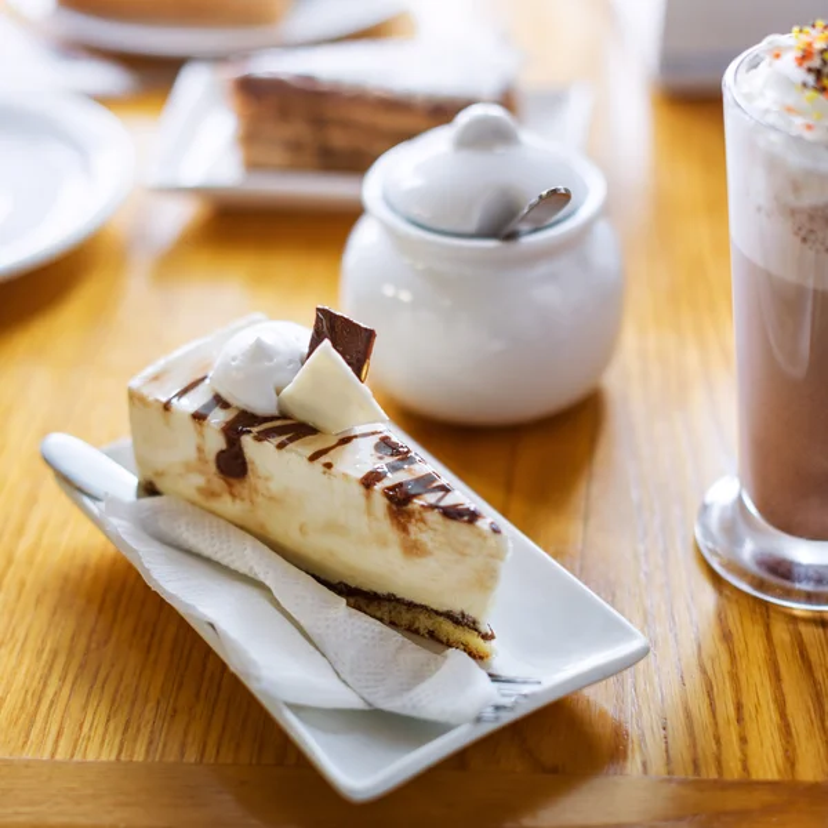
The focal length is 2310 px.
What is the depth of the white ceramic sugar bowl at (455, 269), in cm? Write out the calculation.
Opposite edges: (481, 104), (481, 424)
Real size ≈ 10.6 cm
Apparent size = 424 − 104 = 320 px
Depth = focal length × real size / apparent size = 2310 × 10.6 / 320 = 76.5 cm
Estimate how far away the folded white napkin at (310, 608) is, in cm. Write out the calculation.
Opposite edges: (105, 501), (486, 711)
Real size ≈ 12.7 cm
Apparent size = √((486 − 105)² + (711 − 501)²) = 435 px
Depth = focal length × real size / apparent size = 2310 × 12.7 / 435 = 67.4 cm
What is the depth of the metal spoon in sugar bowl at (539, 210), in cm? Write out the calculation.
Opposite edges: (507, 239), (568, 188)
Real size ≈ 2.5 cm
Apparent size = √((568 − 507)² + (239 − 188)²) = 80 px
Depth = focal length × real size / apparent size = 2310 × 2.5 / 80 = 72.2 cm
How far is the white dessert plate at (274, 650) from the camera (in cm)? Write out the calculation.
Opposite edges: (57, 475), (644, 654)
Real size ≈ 17.5 cm
Apparent size = √((644 − 57)² + (654 − 475)²) = 614 px
Depth = focal length × real size / apparent size = 2310 × 17.5 / 614 = 65.8 cm
